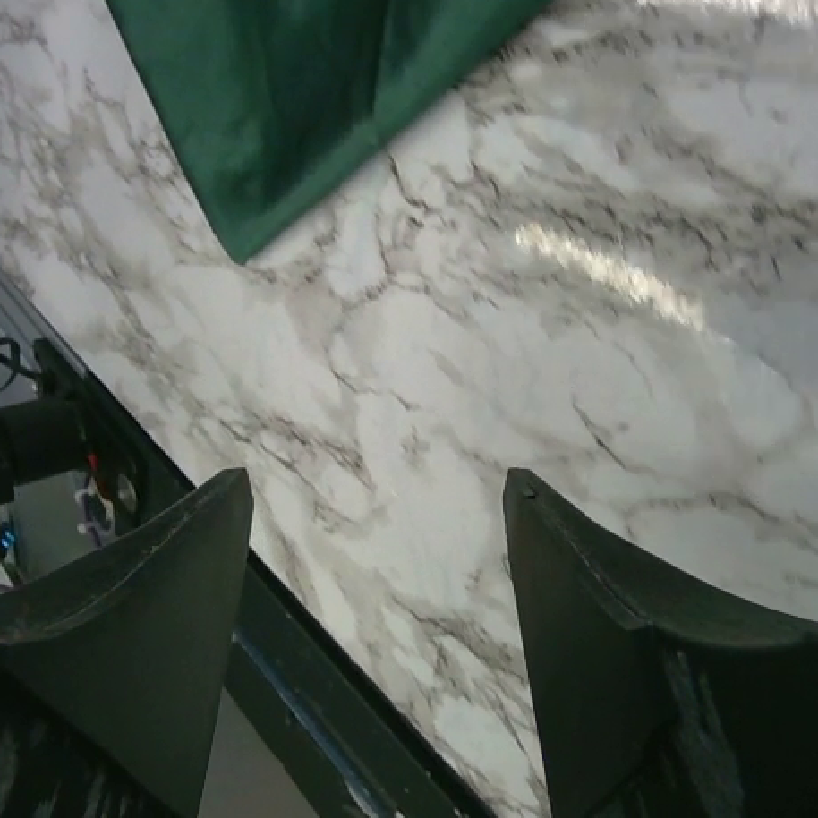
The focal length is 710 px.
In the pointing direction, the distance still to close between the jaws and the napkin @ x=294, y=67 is 19 centimetres.
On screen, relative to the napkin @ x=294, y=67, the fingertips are lower.
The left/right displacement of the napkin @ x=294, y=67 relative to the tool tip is 4 centimetres to the left.
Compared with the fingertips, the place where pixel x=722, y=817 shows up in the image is lower.
